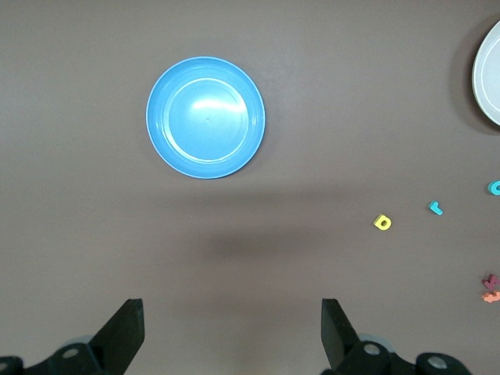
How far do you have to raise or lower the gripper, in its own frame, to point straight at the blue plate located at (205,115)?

Go 16.0cm up.

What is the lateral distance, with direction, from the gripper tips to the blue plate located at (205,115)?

Best guess: 7.0cm to the left.

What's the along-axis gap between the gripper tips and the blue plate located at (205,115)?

Approximately 36.9cm.

